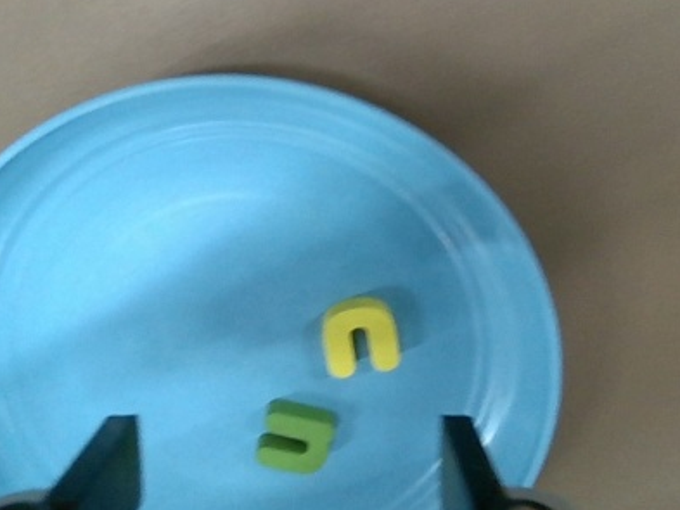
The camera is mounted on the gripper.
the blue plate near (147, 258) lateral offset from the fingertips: Left 48 mm
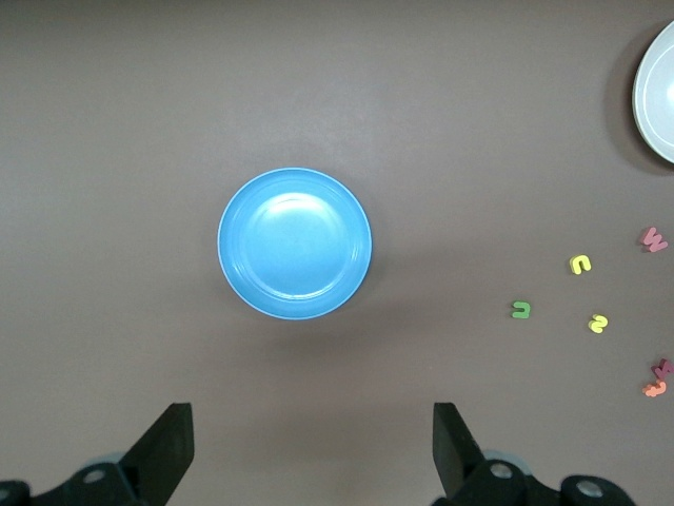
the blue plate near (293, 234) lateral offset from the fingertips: Left 53 mm
